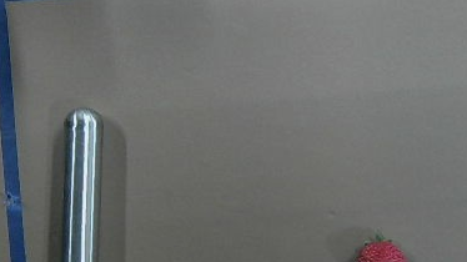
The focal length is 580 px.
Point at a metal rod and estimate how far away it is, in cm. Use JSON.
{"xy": [83, 125], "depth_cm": 35.8}
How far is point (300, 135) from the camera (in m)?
0.38
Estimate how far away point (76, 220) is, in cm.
35.8
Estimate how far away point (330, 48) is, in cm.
37.7
